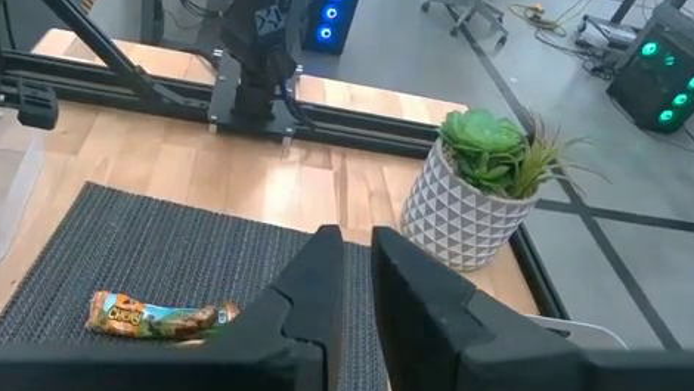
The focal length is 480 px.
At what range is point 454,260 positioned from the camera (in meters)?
0.589

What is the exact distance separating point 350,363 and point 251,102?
38.0cm

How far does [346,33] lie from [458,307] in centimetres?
288.3

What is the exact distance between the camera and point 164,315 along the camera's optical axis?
0.424 m

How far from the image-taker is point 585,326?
48.9 cm

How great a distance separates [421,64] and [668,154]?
159.6cm

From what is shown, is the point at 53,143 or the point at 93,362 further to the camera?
the point at 53,143

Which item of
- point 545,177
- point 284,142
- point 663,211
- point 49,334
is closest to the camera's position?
point 49,334

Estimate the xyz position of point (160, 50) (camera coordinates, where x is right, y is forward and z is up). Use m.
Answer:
(-0.318, 0.778, 0.246)

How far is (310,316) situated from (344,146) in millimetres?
665

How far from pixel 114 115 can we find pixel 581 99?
336.1 cm

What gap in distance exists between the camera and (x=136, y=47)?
76.1 cm

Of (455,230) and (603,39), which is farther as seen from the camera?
(603,39)

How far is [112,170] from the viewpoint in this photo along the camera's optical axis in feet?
1.833

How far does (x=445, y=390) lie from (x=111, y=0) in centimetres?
280.5

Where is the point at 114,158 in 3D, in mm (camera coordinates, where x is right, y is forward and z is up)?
(-292, 573, 46)

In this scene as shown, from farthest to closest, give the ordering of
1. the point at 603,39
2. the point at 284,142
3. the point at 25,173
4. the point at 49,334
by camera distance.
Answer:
the point at 603,39, the point at 284,142, the point at 25,173, the point at 49,334

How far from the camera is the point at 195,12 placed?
2.487 meters

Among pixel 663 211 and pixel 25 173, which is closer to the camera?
pixel 25 173

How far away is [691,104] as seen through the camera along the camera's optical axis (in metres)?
3.158

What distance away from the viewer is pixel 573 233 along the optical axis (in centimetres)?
224.0

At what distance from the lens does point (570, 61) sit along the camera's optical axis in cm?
383.9

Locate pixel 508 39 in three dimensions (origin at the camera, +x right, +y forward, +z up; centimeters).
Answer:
(126.3, 385.3, 123.9)
